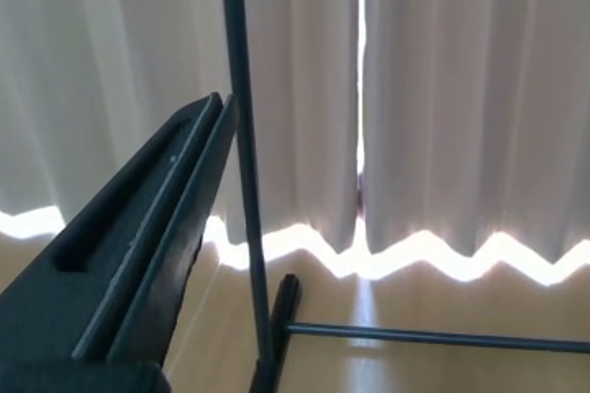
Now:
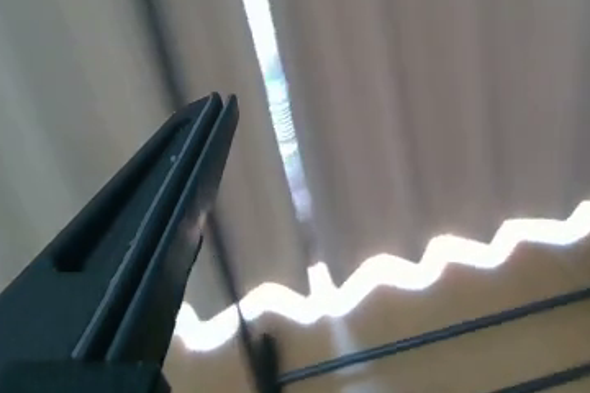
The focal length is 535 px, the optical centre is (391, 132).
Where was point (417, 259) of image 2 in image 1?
[470, 251]
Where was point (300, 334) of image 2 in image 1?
[326, 285]
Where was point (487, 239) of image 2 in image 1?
[552, 252]
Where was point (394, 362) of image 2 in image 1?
[410, 349]
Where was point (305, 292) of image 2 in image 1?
[342, 245]
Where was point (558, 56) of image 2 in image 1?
out of view
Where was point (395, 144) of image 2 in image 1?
[479, 123]
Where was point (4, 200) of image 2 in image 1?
[84, 72]
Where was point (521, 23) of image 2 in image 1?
out of view
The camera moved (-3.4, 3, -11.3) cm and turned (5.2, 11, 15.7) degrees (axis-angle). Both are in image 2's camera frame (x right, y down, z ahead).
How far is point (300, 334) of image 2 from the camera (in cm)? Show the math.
In image 1: (326, 285)
Lens distortion: small
Without the rotation = (326, 285) rotated by (-5.2, -11, -15.7) degrees = (270, 373)
Parallax in y = 373 − 334 = 39 px
Pixels from centre = 373 − 132 = 241 px
Depth = (focal length × move down − pixels from centre × move ahead) ÷ parallax = (535 × 3 − 241 × (-11.3)) ÷ 39 = (1605 − (-2723.3)) ÷ 39 = 4328.3 ÷ 39 = 111.0 cm
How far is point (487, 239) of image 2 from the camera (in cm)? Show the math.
In image 1: (552, 252)
Lens distortion: small
Without the rotation = (552, 252) rotated by (-5.2, -11, -15.7) degrees = (480, 264)
Parallax in y = 264 − 239 = 25 px
Pixels from centre = 264 − 132 = 132 px
Depth = (focal length × move down − pixels from centre × move ahead) ÷ parallax = (535 × 3 − 132 × (-11.3)) ÷ 25 = (1605 − (-1491.6)) ÷ 25 = 3096.6 ÷ 25 = 123.9 cm
